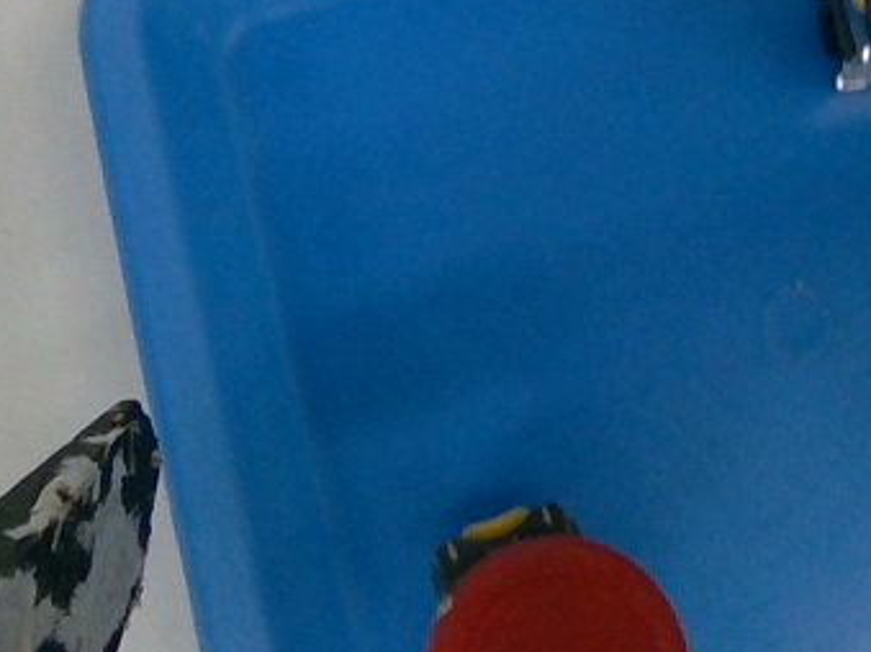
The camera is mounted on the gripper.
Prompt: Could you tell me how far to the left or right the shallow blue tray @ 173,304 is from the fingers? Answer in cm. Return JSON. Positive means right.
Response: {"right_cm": -7.5}

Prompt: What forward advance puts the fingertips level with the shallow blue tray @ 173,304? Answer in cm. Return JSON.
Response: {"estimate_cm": 9.5}

